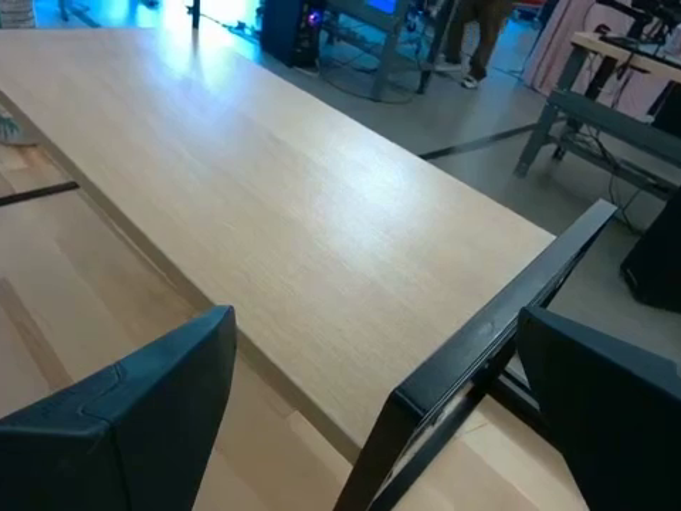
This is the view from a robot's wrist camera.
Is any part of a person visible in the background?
Yes, the lower legs and feet.
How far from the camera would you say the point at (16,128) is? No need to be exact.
0.5 m
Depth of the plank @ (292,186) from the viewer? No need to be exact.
0.3 m
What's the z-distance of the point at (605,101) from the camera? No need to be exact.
2.8 m
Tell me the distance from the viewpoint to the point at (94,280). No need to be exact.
0.4 m
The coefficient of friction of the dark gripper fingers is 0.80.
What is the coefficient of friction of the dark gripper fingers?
The coefficient of friction of the dark gripper fingers is 0.80.
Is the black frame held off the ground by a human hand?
No, no hand is visible.
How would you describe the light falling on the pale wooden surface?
Bright, with glossy bluish-white reflections.
